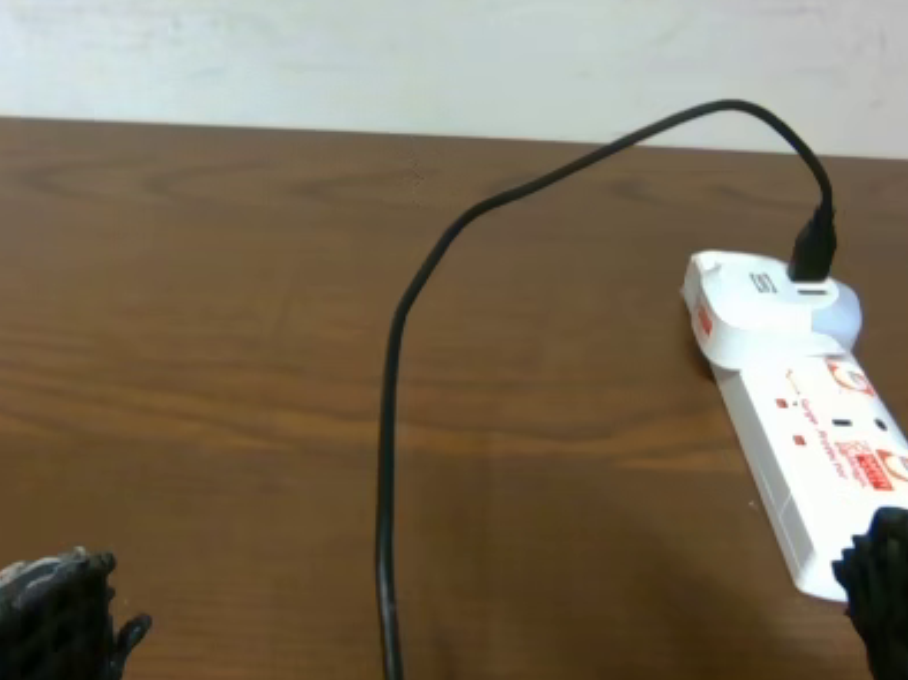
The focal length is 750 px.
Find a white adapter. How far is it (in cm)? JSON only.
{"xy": [828, 452], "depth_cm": 28.4}
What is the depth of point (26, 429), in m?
0.327
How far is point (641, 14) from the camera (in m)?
0.540
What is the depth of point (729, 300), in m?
0.333
